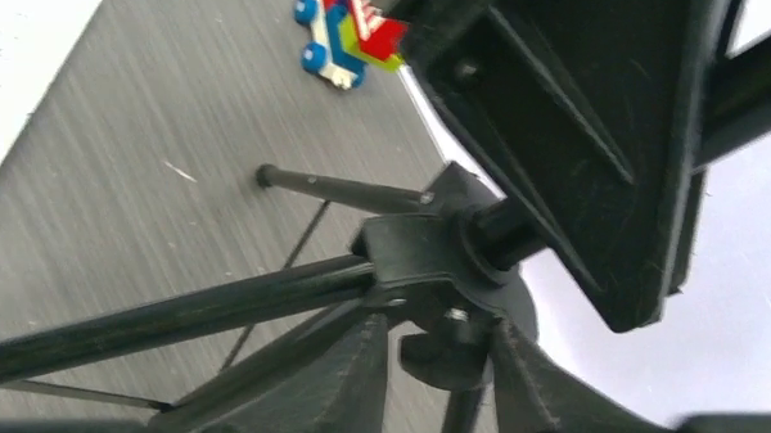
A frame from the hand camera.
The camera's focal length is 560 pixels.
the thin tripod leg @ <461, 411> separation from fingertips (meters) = 0.055
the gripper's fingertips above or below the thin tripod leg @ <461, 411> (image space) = above
